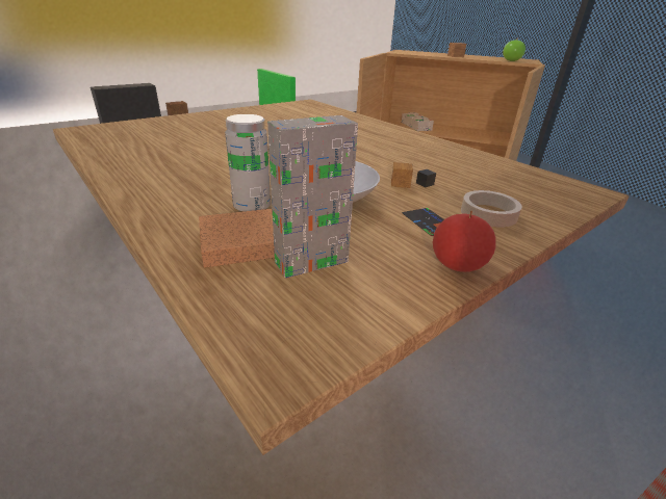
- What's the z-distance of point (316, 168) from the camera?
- 0.428 meters
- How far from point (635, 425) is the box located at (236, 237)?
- 1.416 meters
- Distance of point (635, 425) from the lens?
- 1.218 meters
